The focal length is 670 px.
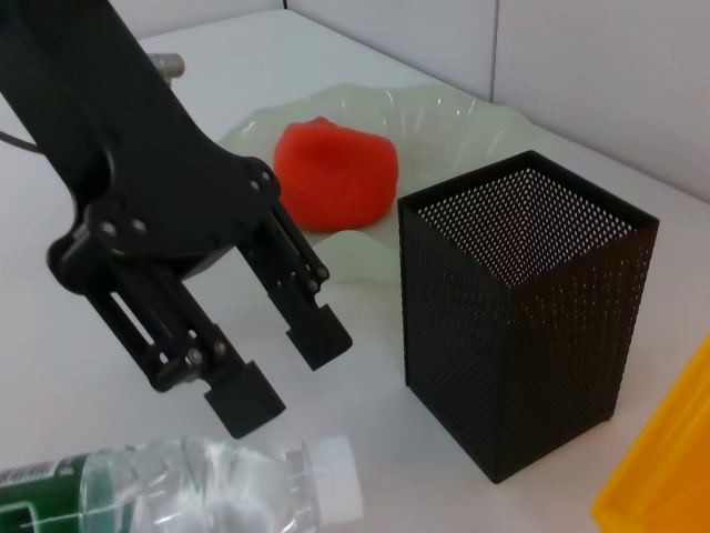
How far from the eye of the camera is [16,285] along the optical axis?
42.8cm

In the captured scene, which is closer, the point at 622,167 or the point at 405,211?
the point at 405,211

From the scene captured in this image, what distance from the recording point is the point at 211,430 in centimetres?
32.5

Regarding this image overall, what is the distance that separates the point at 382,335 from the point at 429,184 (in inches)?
6.26

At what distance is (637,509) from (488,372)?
7.1 cm

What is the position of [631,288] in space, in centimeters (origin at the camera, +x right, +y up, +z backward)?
(10.5, -0.8, -26.5)

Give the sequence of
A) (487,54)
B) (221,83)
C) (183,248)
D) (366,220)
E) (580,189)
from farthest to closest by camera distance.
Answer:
(221,83) > (487,54) > (366,220) > (580,189) > (183,248)

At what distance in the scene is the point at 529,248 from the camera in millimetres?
322

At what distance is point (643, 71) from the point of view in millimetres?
465

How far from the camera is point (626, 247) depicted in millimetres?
247

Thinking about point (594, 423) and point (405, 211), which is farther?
point (594, 423)

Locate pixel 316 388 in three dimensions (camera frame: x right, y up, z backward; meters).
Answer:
(-0.024, -0.061, -0.344)

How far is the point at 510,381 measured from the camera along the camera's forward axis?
25.6 cm

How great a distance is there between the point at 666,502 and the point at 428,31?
53.5cm

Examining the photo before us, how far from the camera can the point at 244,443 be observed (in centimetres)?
31.8

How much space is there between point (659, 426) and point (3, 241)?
1.426ft

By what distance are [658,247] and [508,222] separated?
0.16 meters

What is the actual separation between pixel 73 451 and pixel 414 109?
1.092 feet

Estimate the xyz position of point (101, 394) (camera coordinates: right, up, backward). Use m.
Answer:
(-0.134, -0.065, -0.348)

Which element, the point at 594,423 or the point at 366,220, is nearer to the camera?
the point at 594,423

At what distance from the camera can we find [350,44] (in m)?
0.76

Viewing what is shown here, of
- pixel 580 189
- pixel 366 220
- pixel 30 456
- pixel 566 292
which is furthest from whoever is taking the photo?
pixel 366 220

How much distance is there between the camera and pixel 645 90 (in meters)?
0.47
